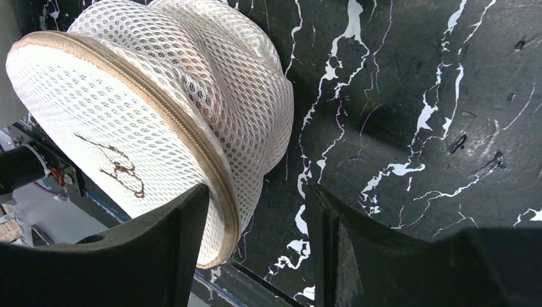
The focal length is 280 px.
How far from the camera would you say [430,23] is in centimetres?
14.7

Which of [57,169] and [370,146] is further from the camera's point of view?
[57,169]

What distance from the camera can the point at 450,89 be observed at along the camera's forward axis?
15.5cm

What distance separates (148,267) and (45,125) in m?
0.17

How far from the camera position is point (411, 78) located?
0.16 metres

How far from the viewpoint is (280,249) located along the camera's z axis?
0.28 m

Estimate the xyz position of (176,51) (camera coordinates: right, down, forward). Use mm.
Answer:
(-45, -50, 132)

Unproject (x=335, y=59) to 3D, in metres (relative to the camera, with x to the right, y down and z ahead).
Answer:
(0.042, -0.063, 0.179)

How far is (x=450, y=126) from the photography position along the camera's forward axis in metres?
0.16

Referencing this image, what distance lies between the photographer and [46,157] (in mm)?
461

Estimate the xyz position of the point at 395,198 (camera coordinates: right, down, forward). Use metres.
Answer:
(0.089, 0.030, 0.199)

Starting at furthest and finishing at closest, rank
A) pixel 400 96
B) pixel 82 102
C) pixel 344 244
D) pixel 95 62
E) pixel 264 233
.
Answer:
pixel 264 233 → pixel 400 96 → pixel 82 102 → pixel 95 62 → pixel 344 244

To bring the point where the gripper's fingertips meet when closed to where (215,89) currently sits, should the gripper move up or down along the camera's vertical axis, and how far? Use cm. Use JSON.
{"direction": "up", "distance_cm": 4.9}

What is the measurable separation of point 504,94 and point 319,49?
0.10 meters

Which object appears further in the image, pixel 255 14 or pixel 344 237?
pixel 255 14

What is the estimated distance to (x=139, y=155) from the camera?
0.15 m

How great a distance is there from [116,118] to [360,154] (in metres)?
0.15

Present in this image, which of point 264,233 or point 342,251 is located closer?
point 342,251

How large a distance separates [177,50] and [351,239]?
0.378ft

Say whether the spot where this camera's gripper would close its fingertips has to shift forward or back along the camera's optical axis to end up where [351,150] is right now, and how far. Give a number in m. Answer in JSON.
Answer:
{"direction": "forward", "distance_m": 0.050}

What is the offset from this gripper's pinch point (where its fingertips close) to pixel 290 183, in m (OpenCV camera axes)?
(0.025, 0.007, 0.091)

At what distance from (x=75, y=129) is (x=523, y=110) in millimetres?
247

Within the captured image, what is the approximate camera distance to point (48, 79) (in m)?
0.13

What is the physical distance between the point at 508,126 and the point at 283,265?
8.87 inches

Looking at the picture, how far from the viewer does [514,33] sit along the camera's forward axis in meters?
0.13

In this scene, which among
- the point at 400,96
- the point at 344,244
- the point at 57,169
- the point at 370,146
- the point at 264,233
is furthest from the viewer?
the point at 57,169

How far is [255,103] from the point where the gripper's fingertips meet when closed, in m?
0.05
